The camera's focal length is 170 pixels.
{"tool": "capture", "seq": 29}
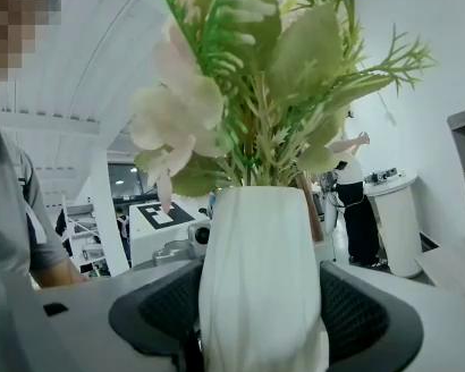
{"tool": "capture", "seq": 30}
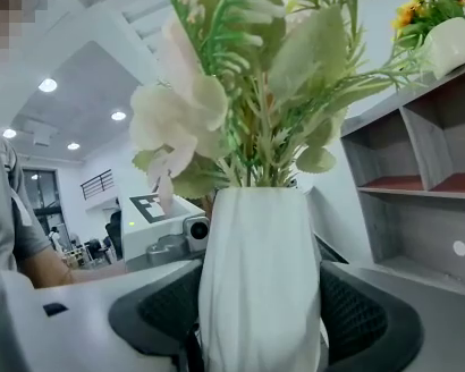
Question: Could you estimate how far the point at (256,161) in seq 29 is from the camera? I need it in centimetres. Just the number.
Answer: 8.8

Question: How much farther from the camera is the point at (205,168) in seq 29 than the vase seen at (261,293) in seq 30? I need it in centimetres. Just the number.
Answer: 2.8

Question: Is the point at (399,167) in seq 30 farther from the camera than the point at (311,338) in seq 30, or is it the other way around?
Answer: point at (399,167) in seq 30

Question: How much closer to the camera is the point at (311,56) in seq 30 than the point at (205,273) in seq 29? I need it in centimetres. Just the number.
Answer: 2.1

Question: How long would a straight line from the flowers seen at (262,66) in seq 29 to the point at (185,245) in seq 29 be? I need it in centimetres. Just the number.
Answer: 16.2

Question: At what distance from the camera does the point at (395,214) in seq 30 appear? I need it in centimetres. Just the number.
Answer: 45.6

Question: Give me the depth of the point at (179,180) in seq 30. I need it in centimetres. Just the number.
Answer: 9.4

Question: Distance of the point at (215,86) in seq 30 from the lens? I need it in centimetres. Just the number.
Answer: 6.6

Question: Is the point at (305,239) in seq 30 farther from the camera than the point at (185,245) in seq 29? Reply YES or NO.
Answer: NO

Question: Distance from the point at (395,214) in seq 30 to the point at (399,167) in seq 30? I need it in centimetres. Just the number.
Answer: 19.3

